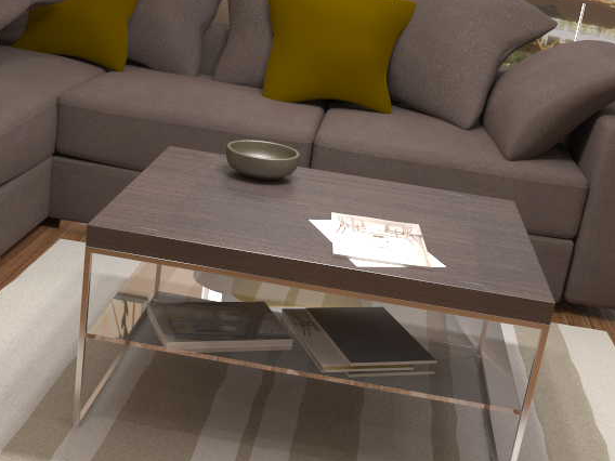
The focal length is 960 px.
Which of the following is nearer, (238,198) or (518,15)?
(238,198)

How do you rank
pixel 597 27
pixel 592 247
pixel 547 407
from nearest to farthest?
pixel 547 407 < pixel 592 247 < pixel 597 27

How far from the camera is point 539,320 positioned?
88.1 inches

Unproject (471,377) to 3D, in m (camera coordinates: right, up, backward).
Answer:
(0.42, -0.37, -2.46)

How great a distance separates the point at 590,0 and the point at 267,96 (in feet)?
5.97

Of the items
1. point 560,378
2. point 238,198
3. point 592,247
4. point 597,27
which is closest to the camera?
point 238,198

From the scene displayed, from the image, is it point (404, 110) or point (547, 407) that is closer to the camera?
point (547, 407)

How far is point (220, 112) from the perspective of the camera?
3.67 meters

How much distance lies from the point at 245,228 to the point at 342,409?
0.66 metres

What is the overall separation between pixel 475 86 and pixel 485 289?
1.84 metres

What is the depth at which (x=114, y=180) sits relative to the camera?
3.70 meters

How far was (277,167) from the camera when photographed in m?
2.79

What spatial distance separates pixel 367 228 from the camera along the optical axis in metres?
2.52

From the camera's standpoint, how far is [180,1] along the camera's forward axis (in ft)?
14.4

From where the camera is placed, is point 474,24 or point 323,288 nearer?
point 323,288

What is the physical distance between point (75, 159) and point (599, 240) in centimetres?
201

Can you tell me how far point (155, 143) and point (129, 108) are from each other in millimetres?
163

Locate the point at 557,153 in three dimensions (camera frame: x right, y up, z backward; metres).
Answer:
(0.99, 0.31, -3.84)

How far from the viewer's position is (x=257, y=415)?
2647 millimetres

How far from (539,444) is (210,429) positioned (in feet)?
3.04

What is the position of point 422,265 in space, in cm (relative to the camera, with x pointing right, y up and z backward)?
(28, -8, -231)

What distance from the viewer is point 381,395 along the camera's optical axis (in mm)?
2858

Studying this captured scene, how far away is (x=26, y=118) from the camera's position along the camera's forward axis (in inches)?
132
